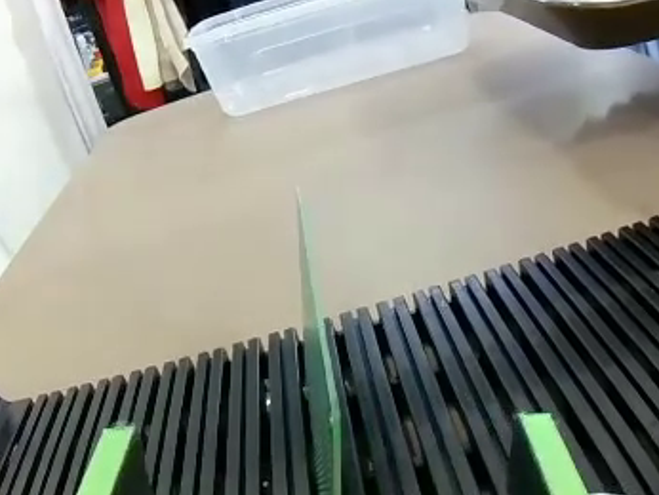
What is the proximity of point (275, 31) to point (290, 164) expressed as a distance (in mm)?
214

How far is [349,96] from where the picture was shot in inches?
27.95

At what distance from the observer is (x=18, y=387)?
0.342 m

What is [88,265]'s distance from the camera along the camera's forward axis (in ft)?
1.580

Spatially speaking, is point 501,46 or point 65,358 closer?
point 65,358

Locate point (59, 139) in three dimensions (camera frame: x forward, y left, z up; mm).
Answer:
(1892, 789, 315)

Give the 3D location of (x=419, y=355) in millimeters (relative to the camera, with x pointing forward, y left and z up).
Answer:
(247, -33, -39)

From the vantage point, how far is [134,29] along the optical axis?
1.898 metres

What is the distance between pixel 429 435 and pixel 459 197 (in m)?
0.226

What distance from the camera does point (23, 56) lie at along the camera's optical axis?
5.780 ft

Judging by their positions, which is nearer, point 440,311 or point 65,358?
point 440,311

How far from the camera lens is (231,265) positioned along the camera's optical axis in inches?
16.16

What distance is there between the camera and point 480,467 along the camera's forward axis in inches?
7.76

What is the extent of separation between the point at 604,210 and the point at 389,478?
0.216m

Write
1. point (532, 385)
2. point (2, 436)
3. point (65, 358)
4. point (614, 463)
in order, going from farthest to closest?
point (65, 358)
point (2, 436)
point (532, 385)
point (614, 463)

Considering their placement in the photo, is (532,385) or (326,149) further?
(326,149)

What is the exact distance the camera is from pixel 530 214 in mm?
364

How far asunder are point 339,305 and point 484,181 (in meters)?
0.144

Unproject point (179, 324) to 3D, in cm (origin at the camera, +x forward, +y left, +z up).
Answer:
(35.9, 8.0, -4.1)

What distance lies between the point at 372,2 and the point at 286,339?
50.8cm

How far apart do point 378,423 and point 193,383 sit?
0.084 metres

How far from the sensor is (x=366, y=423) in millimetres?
221

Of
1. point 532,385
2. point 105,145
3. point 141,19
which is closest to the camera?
point 532,385
